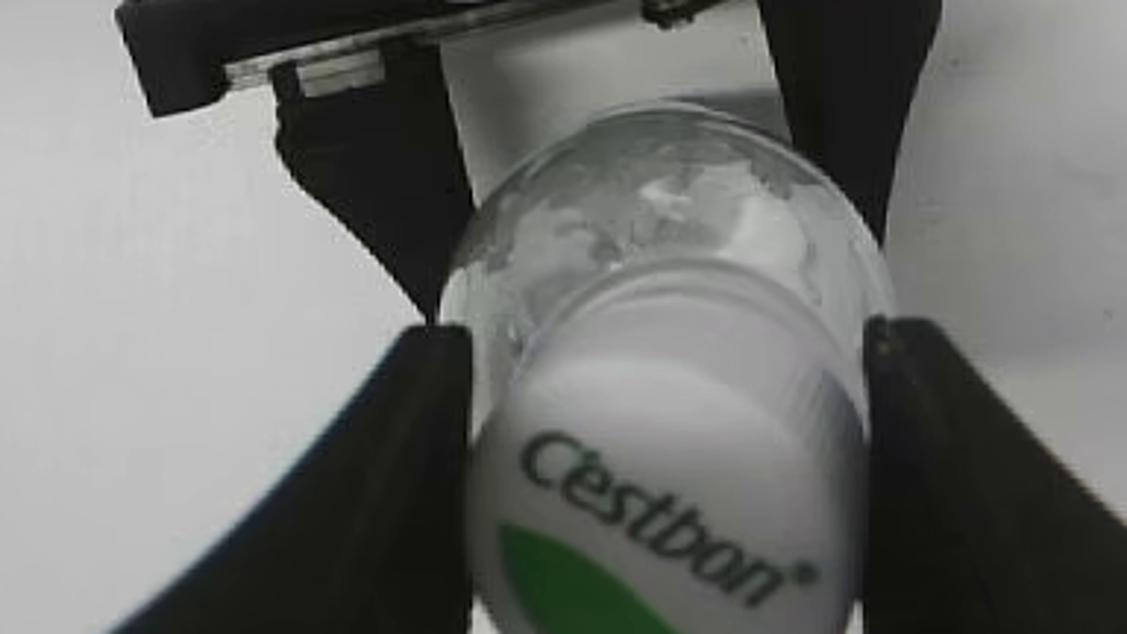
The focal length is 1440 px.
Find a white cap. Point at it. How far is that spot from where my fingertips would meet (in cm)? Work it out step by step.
Where the fingertips would meet: pixel (673, 444), depth ≈ 12.1 cm
White cap: pixel (664, 526), depth ≈ 10.0 cm
Forward = object depth − fingertip depth = 10.0 − 12.1 = -2.1 cm
Right of the fingertips ≈ 0.0 cm
Down from the fingertips ≈ 0.1 cm
Total distance = √(forward² + right² + down²) = √((-2.1)² + 0.0² + 0.1²) = 2.1 cm
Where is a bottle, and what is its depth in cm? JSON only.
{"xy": [664, 286], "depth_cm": 11.2}
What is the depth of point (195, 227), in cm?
28.8
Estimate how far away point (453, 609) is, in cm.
10.8
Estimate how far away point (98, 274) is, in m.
0.288
